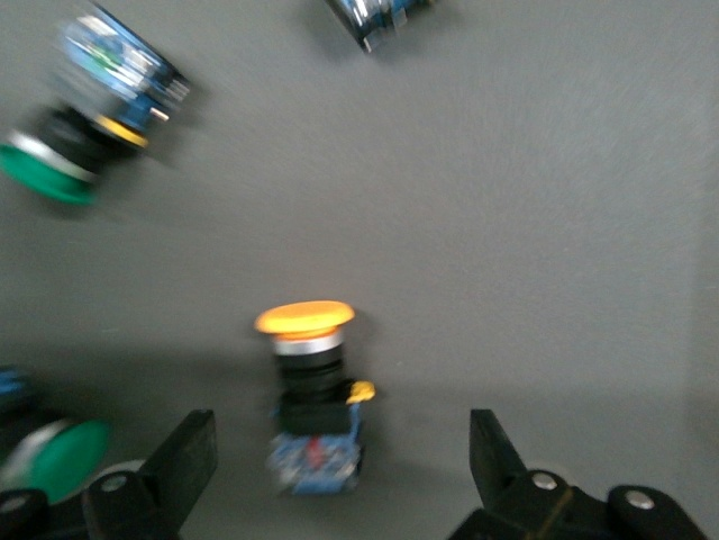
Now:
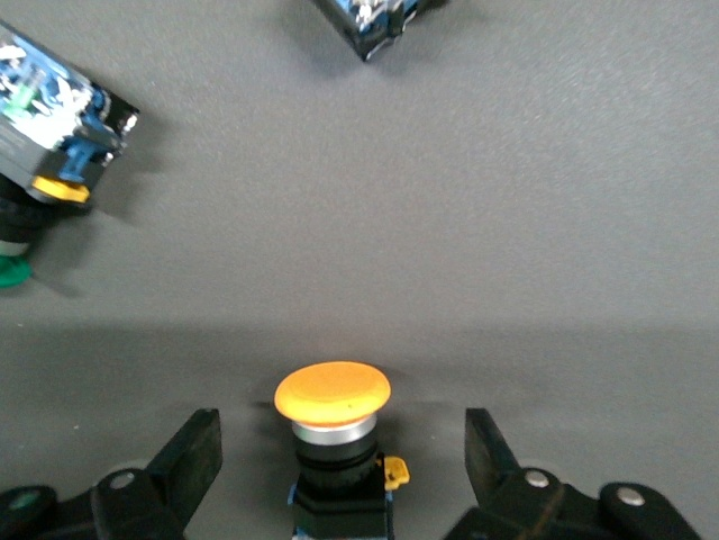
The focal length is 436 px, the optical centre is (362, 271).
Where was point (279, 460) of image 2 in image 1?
[266, 377]
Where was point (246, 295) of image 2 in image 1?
[253, 232]
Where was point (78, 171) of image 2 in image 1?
[138, 120]
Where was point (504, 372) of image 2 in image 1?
[464, 317]
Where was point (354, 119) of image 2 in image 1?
[353, 96]
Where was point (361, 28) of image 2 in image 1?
[360, 24]
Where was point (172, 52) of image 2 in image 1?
[215, 36]
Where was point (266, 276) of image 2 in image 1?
[271, 218]
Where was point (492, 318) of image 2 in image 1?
[456, 269]
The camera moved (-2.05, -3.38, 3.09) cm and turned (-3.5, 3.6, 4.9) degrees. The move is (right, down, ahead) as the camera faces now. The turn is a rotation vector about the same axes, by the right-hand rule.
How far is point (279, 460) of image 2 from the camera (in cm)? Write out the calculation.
Match in image 1: (266, 377)
Lens distortion: small
Without the rotation = (266, 377) rotated by (3.5, -3.6, -4.9) degrees = (247, 360)
Parallax in y = 360 - 460 = -100 px
Pixels from centre = 360 - 271 = 89 px
Depth = (focal length * move down - pixels from centre * move ahead) / parallax = (436 * (-3.38) - 89 * 3.09) / (-100) = (-1473.68 - 275.01) / (-100) = -1748.69 / (-100) = 17.5 cm
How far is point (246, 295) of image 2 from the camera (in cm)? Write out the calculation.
Match in image 1: (253, 232)
Lens distortion: small
Without the rotation = (253, 232) rotated by (3.5, -3.6, -4.9) degrees = (218, 215)
Parallax in y = 215 - 295 = -80 px
Pixels from centre = 215 - 271 = -56 px
Depth = (focal length * move down - pixels from centre * move ahead) / parallax = (436 * (-3.38) - (-56) * 3.09) / (-80) = (-1473.68 - (-173.04)) / (-80) = -1300.64 / (-80) = 16.3 cm
